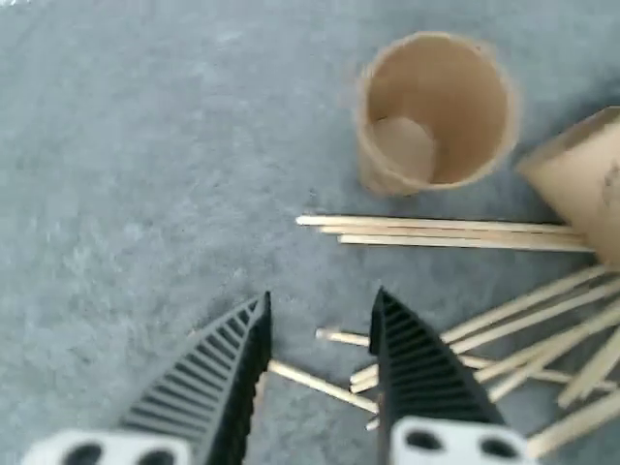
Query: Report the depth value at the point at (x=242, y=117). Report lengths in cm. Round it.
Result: Roughly 29 centimeters
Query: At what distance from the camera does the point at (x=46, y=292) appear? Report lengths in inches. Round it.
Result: Roughly 11 inches
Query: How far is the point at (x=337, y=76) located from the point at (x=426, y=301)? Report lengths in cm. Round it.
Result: Roughly 16 centimeters
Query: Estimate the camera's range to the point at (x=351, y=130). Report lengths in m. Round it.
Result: Roughly 0.29 meters
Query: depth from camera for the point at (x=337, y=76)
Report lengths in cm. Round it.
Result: Roughly 29 centimeters
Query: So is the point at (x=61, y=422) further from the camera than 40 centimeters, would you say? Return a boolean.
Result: False
